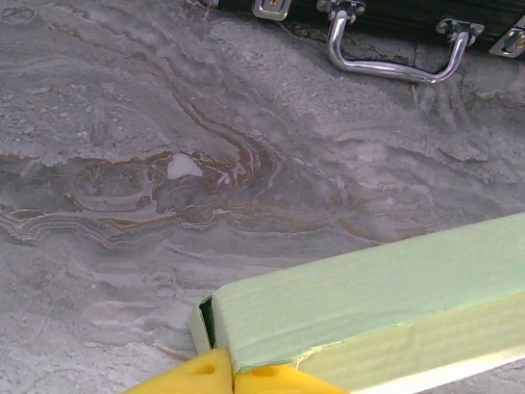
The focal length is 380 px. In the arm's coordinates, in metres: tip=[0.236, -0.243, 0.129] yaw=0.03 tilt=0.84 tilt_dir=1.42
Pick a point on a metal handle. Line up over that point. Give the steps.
Metal handle: pixel (462, 38)
Spot straight below the gripper: (190, 377)
Error right in the image ≈ 0.189 m
Error up in the image ≈ 0.232 m
Image right, in the arm's axes = (cos(yaw), sin(yaw)) = (cos(0.03), sin(0.03)) = (1.000, 0.030)
Image up, in the arm's axes = (-sin(yaw), cos(yaw)) = (-0.030, 1.000)
Move = error right * image right + error up * image up = 0.189 * (1.000, 0.030) + 0.232 * (-0.030, 1.000) = (0.182, 0.238) m
Goal = tip + move = (0.236, -0.243) + (0.182, 0.238) = (0.418, -0.005) m
Distance to move = sqrt(0.182^2 + 0.238^2) = 0.300 m
Lined up before moving (within 0.02 m)? 0.300 >= 0.02, so no
